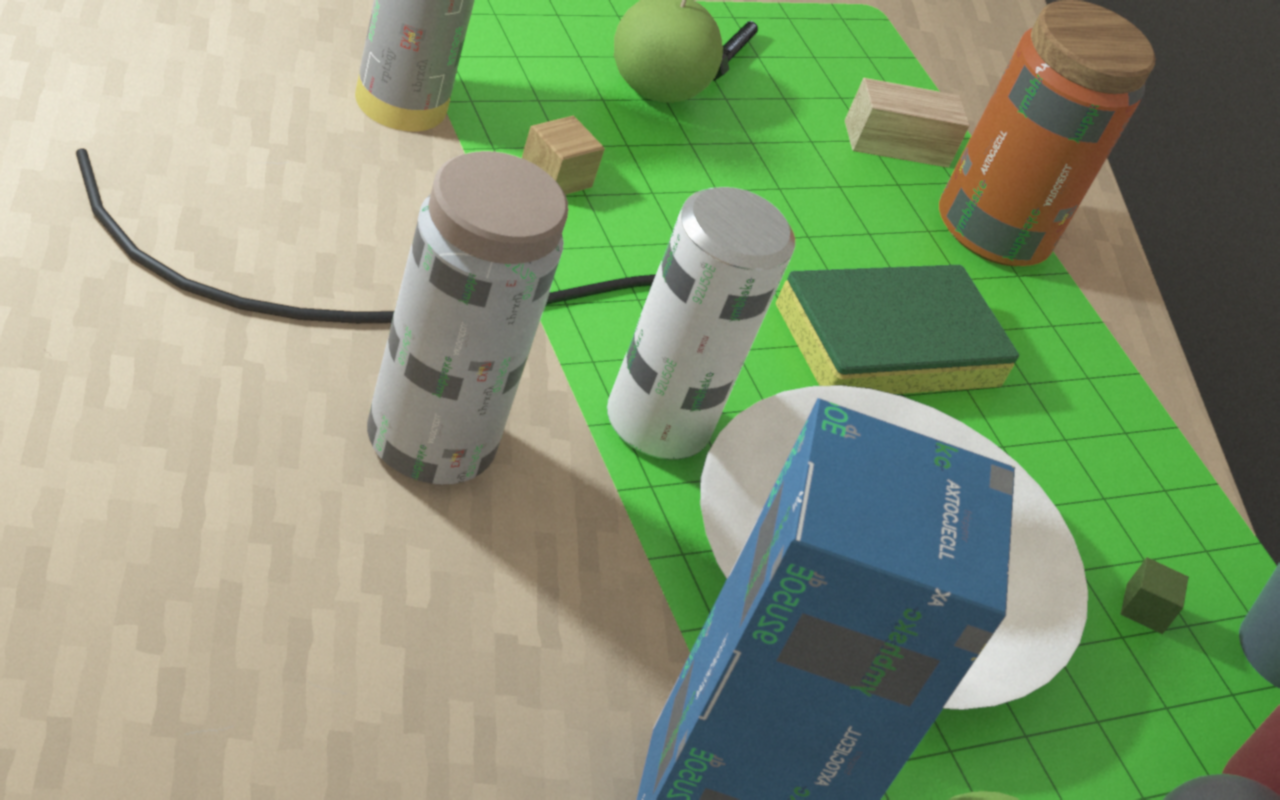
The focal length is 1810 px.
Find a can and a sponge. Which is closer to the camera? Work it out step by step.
Can: at (699, 321), depth ≈ 80.8 cm
Sponge: at (896, 329), depth ≈ 95.3 cm
Comparison: 80.8 < 95.3
Answer: can
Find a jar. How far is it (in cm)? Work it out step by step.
Position in the image: (1046, 132)
Edge pixels: (980, 257), (1111, 11)
Size in the image = √((1111 − 980)² + (257 − 11)²) = 279 px
Physical size ≈ 15.4 cm
Depth = focal length × physical size / size in the image = 1810 × 15.4 / 279 = 99.9 cm
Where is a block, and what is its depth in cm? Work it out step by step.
Position in the image: (906, 123)
Edge pixels: (900, 158), (913, 87)
Size in the image = √((913 − 900)² + (158 − 87)²) = 72 px
Physical size ≈ 4.3 cm
Depth = focal length × physical size / size in the image = 1810 × 4.3 / 72 = 108.1 cm
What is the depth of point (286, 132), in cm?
96.7
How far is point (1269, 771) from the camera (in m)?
0.788
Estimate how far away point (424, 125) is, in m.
0.997
